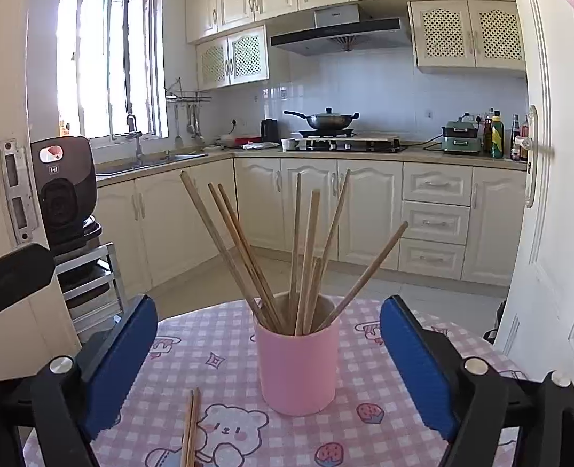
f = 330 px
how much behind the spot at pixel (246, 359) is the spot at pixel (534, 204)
0.24 m
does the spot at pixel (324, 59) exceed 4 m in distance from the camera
no
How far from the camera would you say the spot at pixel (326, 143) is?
2.11 m
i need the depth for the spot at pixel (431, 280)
1.84 m
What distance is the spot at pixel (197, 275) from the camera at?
2.16 m
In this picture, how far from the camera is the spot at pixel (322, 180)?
2.02 m
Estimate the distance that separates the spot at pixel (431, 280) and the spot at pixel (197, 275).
1.50 m
